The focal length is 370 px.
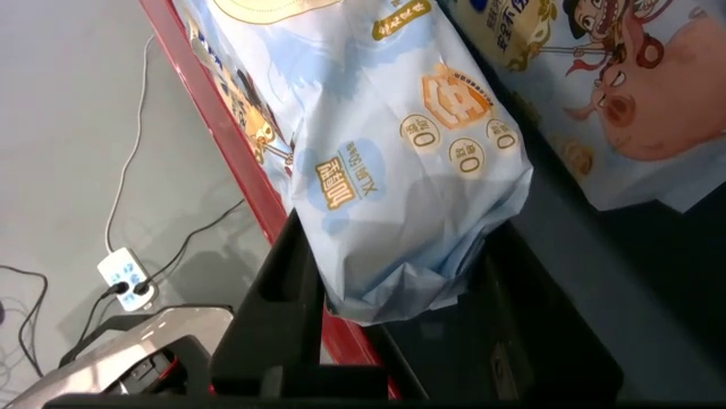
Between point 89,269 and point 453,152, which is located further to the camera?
point 89,269

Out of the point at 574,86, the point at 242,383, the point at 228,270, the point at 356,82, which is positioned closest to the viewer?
the point at 242,383

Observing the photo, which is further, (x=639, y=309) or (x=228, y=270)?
(x=228, y=270)

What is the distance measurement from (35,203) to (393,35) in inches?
56.81

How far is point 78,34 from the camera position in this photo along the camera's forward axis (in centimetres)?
126.7

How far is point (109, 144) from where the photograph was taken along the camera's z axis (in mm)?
1156

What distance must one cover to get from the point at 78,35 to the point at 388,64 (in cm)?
161.4

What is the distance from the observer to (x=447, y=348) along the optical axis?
7.05 inches

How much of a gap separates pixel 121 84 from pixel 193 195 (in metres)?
0.477

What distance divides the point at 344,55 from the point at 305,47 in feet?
0.036

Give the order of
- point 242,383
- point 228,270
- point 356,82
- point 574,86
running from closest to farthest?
point 242,383 < point 356,82 < point 574,86 < point 228,270

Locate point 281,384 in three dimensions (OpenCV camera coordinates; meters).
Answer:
(-0.014, 0.032, 0.066)

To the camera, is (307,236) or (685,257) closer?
(307,236)

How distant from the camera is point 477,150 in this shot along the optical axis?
90 millimetres

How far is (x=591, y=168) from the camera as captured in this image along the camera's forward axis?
183mm

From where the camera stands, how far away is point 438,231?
8.6 cm

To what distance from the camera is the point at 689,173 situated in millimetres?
165

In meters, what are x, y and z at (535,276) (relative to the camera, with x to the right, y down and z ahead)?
(0.040, 0.017, 0.084)

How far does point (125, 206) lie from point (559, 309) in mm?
1275

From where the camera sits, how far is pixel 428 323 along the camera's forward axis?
18.4 centimetres

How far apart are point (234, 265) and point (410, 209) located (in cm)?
103.8

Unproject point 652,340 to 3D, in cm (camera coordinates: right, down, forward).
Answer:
(14.5, 6.7, 18.1)

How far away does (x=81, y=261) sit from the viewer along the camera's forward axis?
1087mm
